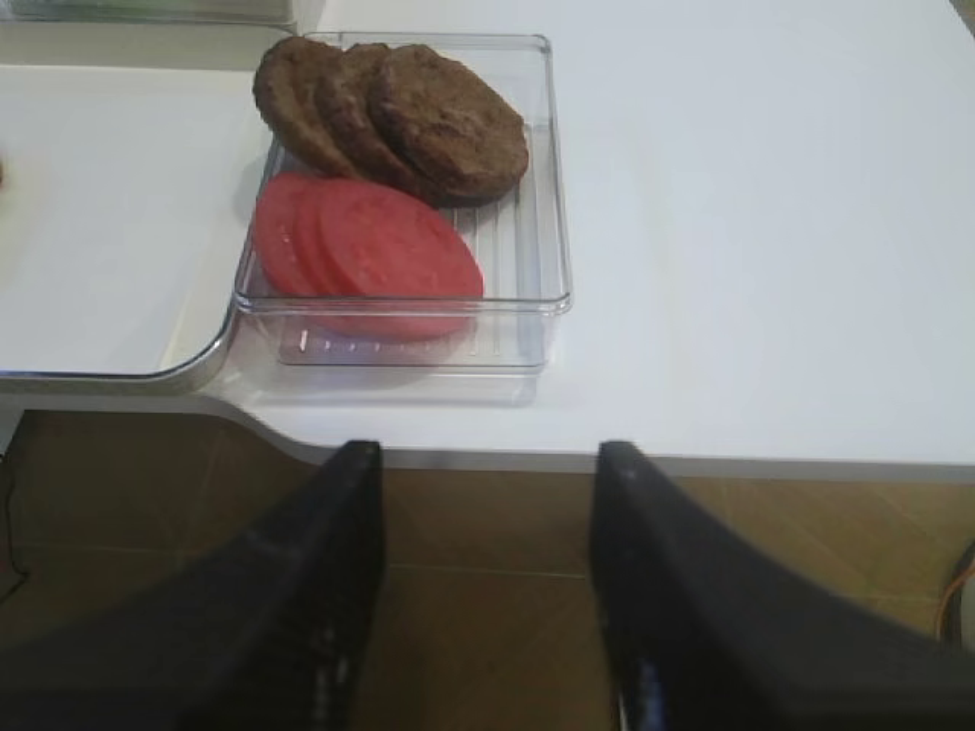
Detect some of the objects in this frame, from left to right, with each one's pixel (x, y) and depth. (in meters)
white tray: [133, 156], 0.407 m
red tomato slice: [276, 207], 0.312 m
brown burger patty: [287, 76], 0.347 m
brown burger patty: [342, 90], 0.349 m
red tomato slice: [355, 238], 0.312 m
brown burger patty: [428, 107], 0.367 m
clear plastic container: [518, 242], 0.376 m

